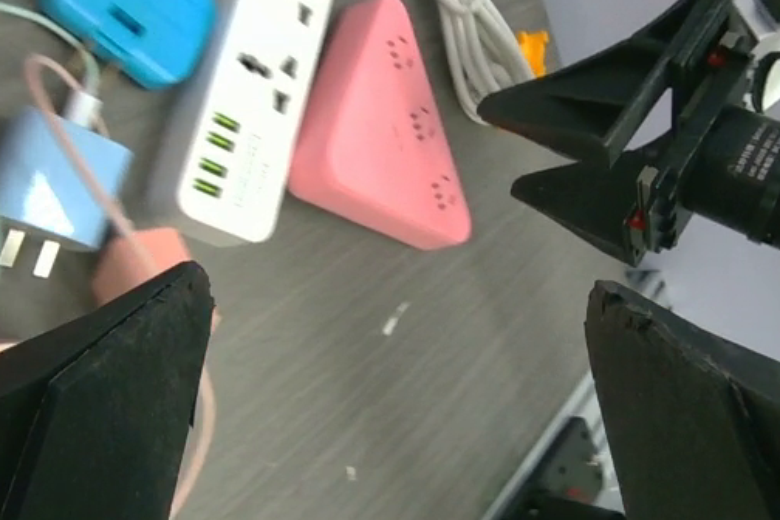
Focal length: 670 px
Input: To keep clear of the white power strip at (249,84), should the operator jog the gripper to the left or right, as seen in the camera image?
Output: Right.
Input: If the robot's rightward approach in the camera view was meant to end in line with the blue plug at (59,180), which error did it make, overshot or stopped short?
Output: Overshot.
Input: Would moving the blue plug at (59,180) a bit to the right, as the camera sees it, bring it sideways closer to the white power strip at (249,84)?
Output: Yes.
